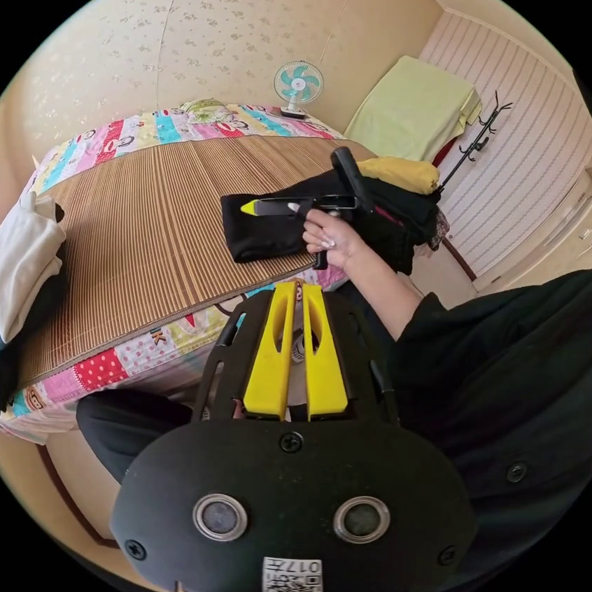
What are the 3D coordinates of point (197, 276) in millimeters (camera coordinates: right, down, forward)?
(-204, -40, 382)

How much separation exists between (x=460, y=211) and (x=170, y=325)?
101.91 inches

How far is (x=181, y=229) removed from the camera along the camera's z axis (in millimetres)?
423

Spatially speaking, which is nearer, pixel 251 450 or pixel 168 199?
pixel 251 450

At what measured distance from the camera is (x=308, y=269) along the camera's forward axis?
463 millimetres

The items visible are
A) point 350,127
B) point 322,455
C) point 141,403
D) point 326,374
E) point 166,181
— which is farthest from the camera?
point 350,127

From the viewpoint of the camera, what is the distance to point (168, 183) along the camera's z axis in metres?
0.488

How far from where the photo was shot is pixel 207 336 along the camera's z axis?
35.4 centimetres

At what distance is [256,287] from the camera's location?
1.305 feet

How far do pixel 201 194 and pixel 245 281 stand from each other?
330mm

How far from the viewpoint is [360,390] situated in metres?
0.067

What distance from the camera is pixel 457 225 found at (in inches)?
67.53

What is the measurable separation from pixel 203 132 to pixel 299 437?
3.933ft

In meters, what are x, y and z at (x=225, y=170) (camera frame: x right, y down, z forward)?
(-0.250, -0.437, 0.586)

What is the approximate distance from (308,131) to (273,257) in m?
1.125

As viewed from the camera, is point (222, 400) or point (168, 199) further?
point (168, 199)

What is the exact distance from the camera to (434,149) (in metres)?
1.266

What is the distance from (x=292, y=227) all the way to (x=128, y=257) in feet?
1.307

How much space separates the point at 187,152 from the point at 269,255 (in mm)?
629

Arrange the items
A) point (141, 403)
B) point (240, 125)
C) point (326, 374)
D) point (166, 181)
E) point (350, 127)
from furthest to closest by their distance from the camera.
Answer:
point (350, 127) > point (240, 125) > point (166, 181) > point (141, 403) > point (326, 374)

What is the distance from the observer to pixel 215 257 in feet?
1.357

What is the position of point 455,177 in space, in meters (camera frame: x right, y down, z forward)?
(1.647, -1.213, 1.399)

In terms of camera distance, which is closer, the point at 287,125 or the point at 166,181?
the point at 166,181
